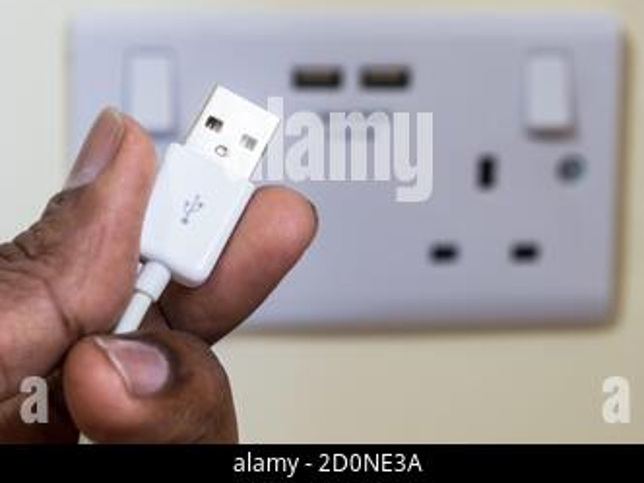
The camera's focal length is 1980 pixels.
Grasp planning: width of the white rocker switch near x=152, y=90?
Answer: I'd say 13 mm.
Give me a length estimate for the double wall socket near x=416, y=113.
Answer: 146 mm or so.
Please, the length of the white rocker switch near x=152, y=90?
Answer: I make the white rocker switch near x=152, y=90 about 21 mm.
